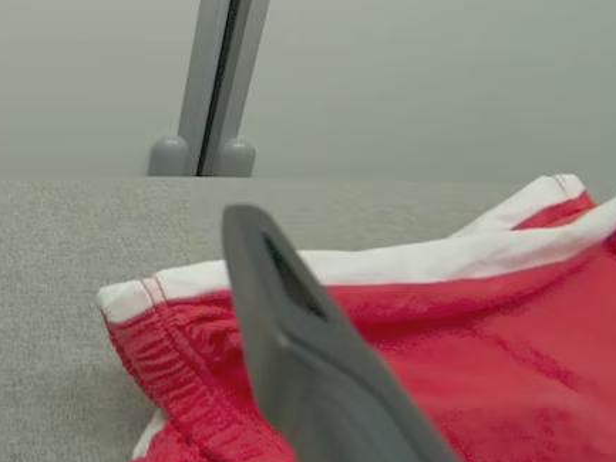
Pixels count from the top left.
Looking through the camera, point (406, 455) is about 3 inches away.
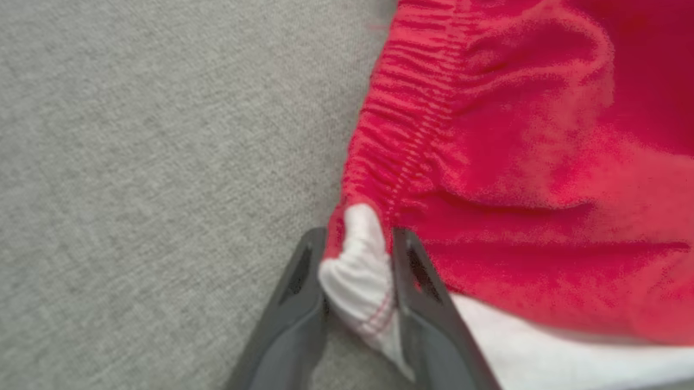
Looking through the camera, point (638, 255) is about 4 inches away.
